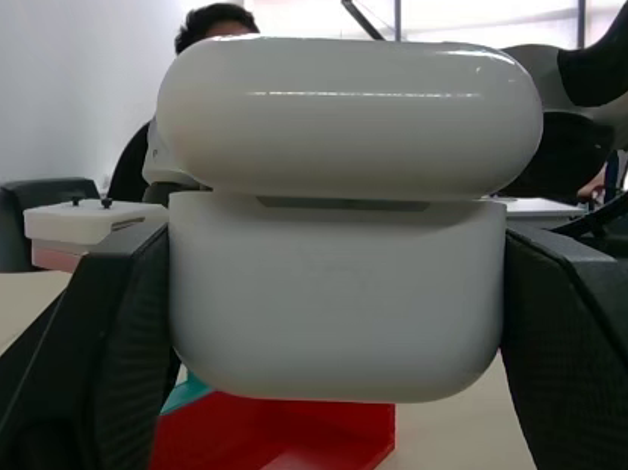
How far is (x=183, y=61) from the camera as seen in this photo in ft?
0.253

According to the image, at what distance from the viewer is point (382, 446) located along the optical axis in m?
0.327

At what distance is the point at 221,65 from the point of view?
7.5 cm

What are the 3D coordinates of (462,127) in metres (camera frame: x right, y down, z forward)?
(0.018, -0.013, 0.074)

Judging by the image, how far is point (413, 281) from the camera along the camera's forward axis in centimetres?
8.4

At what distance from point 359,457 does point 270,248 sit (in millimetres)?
261

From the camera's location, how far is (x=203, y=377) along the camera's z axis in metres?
0.088

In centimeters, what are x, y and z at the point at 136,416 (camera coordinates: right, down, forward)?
(-2.2, 2.2, 7.3)

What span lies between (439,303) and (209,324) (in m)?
0.032

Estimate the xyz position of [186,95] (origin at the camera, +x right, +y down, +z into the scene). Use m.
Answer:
(-0.016, -0.018, 0.075)

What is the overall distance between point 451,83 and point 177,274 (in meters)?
0.046

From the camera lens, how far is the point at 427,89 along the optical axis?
2.94 inches

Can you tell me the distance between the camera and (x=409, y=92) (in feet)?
0.244

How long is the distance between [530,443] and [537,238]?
29 mm

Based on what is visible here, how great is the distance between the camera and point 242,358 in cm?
8.5

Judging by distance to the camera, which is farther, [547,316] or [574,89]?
[574,89]

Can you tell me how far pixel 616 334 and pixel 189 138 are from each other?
5.4 cm

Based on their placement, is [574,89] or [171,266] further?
[574,89]

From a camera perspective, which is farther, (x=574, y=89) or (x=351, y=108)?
(x=574, y=89)

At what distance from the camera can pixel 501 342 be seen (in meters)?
0.092

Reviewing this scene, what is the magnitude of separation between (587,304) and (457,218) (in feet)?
0.070
